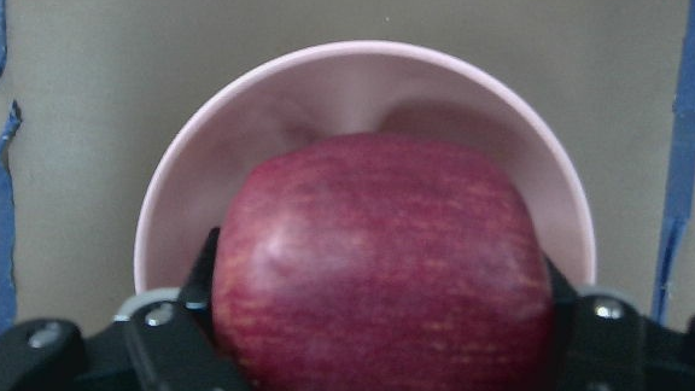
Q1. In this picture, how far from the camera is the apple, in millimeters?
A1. 102

